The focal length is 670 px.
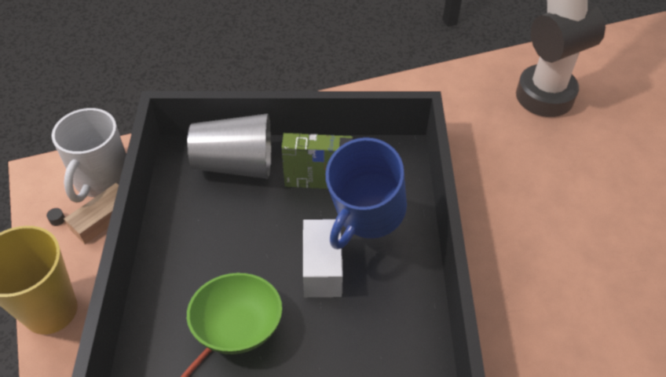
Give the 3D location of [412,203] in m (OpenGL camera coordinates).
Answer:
(0.104, -0.019, -0.869)

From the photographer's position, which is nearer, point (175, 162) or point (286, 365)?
point (286, 365)

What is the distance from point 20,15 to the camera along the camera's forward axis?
2.260 metres

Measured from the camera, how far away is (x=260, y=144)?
831mm

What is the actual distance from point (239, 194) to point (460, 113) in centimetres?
34.6

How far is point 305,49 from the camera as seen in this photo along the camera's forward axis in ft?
7.094

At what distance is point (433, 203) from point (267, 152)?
0.770 feet

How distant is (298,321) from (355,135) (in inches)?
11.74

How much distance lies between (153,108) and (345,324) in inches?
15.43

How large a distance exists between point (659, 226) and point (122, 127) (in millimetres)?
1513

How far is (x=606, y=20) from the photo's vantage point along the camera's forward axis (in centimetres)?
226.7

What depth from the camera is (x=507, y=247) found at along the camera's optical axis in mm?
830

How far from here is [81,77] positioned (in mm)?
2071

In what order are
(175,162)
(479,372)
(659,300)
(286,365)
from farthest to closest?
(175,162) → (659,300) → (286,365) → (479,372)

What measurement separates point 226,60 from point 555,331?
159.2cm

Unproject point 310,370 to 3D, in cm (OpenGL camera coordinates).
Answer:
(-2.4, -19.8, -72.6)

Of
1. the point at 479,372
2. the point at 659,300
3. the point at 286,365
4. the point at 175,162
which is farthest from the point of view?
the point at 175,162

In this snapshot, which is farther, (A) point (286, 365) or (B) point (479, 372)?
(A) point (286, 365)

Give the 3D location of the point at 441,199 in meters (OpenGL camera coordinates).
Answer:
(0.133, -0.013, -0.816)

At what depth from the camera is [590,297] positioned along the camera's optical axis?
788mm

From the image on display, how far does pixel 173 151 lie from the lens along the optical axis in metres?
0.921

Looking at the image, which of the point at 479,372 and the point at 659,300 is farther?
the point at 659,300

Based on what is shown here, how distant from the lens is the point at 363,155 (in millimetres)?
765
